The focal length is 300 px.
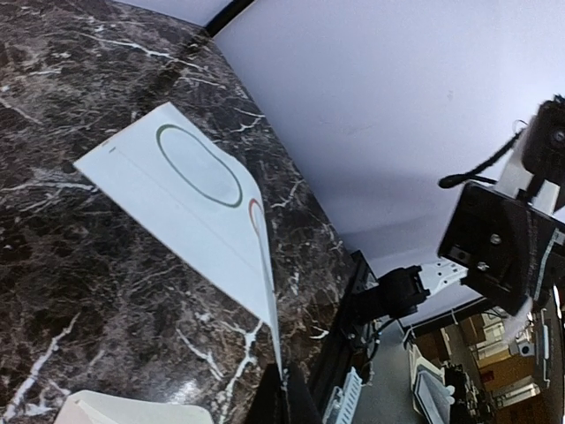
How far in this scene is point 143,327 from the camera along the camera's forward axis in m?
0.238

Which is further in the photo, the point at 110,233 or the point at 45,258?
the point at 110,233

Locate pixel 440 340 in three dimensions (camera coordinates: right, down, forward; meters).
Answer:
(2.022, 1.556, 3.110)

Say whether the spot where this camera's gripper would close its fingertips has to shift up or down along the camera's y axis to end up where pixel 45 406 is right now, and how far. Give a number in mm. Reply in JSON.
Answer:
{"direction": "down", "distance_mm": 81}

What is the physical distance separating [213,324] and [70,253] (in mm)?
163

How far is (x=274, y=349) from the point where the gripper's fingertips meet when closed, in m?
0.285

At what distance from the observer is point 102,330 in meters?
0.206

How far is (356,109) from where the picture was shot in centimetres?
66.9

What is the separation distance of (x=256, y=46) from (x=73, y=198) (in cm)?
65.6

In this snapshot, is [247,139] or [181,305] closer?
[181,305]

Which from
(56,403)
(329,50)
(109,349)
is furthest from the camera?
(329,50)

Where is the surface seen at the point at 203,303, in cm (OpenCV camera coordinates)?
(-7.6, 9.5, 30.6)

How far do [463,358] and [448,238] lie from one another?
192.70 inches

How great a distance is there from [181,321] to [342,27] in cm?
69.9

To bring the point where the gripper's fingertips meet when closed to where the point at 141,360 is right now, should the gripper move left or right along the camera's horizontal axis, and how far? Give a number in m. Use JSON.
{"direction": "left", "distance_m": 0.116}

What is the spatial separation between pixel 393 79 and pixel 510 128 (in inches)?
11.96

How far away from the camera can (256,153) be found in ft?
1.844

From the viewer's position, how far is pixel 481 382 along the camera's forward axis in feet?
12.366

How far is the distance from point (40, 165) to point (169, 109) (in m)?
0.222

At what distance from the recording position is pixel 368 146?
0.682 meters

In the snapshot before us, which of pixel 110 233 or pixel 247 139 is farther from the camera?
pixel 247 139

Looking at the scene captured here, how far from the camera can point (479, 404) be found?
2494 mm

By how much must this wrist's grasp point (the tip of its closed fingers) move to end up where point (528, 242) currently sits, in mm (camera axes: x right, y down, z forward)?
(144, -37, 39)

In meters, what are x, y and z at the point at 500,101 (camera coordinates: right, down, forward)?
(0.514, -0.255, 0.523)

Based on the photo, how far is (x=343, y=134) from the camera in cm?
69.7

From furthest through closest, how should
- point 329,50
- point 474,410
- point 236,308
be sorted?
point 474,410, point 329,50, point 236,308

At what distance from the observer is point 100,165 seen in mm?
266
